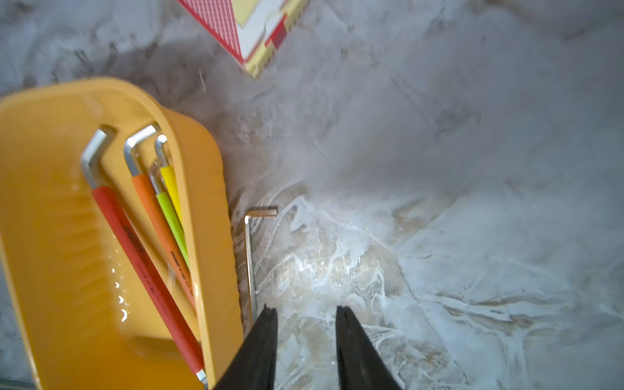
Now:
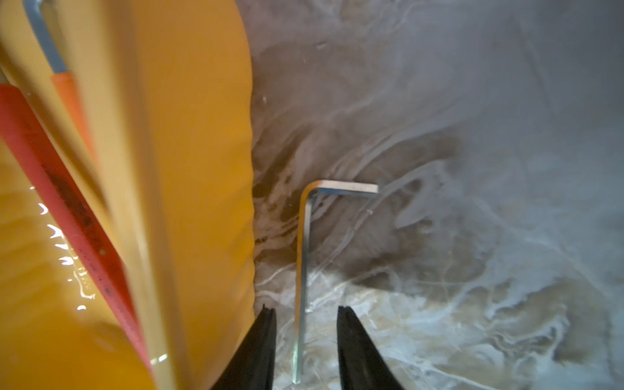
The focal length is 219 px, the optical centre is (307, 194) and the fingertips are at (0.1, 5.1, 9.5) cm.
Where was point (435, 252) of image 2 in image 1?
[312, 241]
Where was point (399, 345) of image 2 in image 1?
[311, 306]
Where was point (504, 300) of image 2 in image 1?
[351, 263]
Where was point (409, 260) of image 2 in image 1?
[301, 248]
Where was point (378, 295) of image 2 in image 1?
[292, 273]
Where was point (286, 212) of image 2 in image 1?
[238, 231]
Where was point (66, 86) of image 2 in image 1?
[136, 181]
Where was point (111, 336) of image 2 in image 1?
[142, 345]
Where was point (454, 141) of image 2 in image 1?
[305, 186]
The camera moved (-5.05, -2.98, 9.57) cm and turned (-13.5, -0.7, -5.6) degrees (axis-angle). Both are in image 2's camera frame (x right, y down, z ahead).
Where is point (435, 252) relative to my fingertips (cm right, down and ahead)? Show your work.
Match in image 1: (312, 241)
Lens distortion: small
Without the rotation = (312, 241) rotated by (13.5, 0.7, 5.6) degrees = (313, 189)
Disparity in x = 313 - 435 = -122 px
Pixels from centre = 313 - 307 = 6 px
Depth = (focal length × move right - pixels from centre × move ahead) / disparity = (219 × (-5.05) - 6 × 9.57) / (-122) = (-1105.95 - 57.42) / (-122) = -1163.37 / (-122) = 9.5 cm
Right of the camera = (x - centre x) × depth / focal length = (435 - 307) × 9.5 / 219 = 5.6 cm
Down from the camera = (y - centre y) × depth / focal length = (252 - 194) × 9.5 / 219 = 2.5 cm
Offset = (right, down, depth) - fingertips = (5.6, 2.5, 9.5) - (0.1, 5.1, 9.5) = (5.5, -2.6, 0.0) cm
Between the fingers? no
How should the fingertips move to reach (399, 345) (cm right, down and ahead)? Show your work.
Match in image 1: (311, 306)
Lens distortion: small
Without the rotation = (311, 306) rotated by (13.5, 0.7, 5.6) degrees = (306, 247)
Disparity in y = 247 - 345 = -98 px
Pixels from centre = 247 - 194 = 53 px
Depth = (focal length × move down - pixels from centre × move ahead) / disparity = (219 × (-2.98) - 53 × 9.57) / (-98) = (-652.62 - 507.21) / (-98) = -1159.83 / (-98) = 11.8 cm
Right of the camera ≈ 5.0 cm
Down from the camera ≈ 7.7 cm
Offset = (right, down, depth) - fingertips = (5.0, 7.7, 11.8) - (0.1, 5.1, 9.5) = (4.9, 2.6, 2.3) cm
Between the fingers? no
